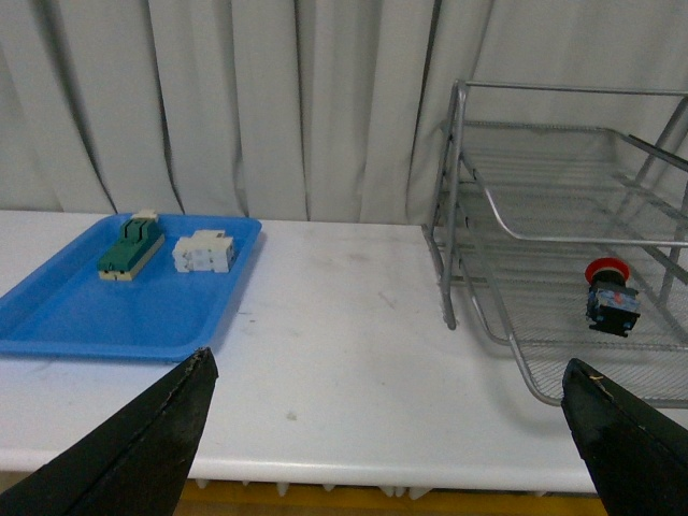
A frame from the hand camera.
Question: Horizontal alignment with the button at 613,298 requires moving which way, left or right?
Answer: right

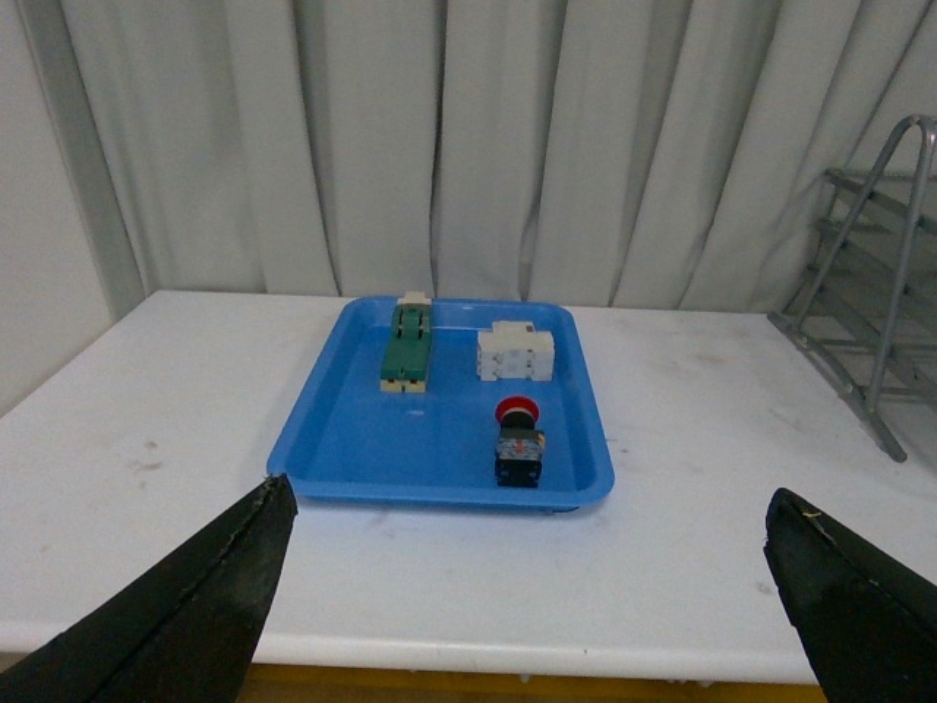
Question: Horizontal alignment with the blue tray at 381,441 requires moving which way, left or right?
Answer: left

